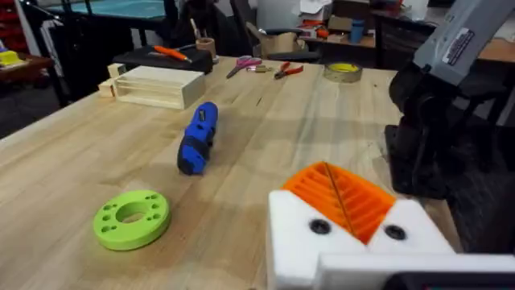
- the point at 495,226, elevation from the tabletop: 9.0 cm
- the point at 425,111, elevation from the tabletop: 10.5 cm
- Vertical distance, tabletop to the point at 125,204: 1.9 cm
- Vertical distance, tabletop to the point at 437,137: 6.5 cm
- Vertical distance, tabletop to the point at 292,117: 0.0 cm
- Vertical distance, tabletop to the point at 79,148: 0.0 cm
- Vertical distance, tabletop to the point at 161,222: 1.8 cm
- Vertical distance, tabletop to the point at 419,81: 14.5 cm
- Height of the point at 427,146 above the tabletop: 5.2 cm
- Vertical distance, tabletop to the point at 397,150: 1.8 cm
